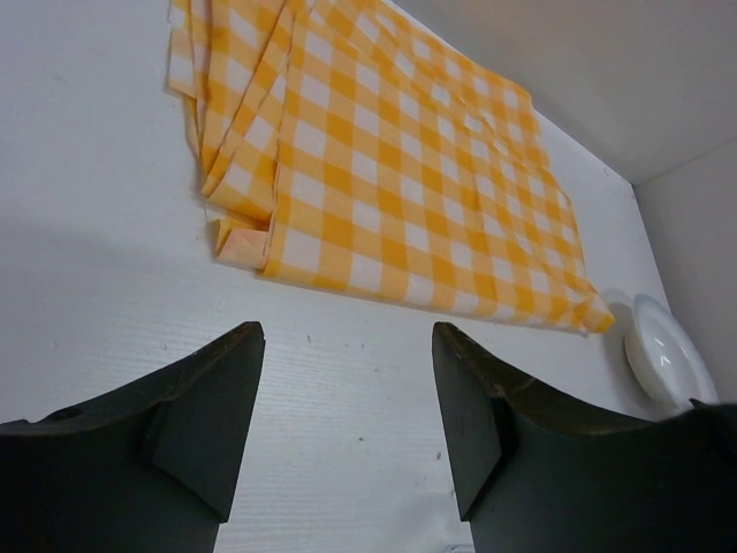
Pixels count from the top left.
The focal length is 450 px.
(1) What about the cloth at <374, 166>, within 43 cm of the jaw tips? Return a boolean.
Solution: true
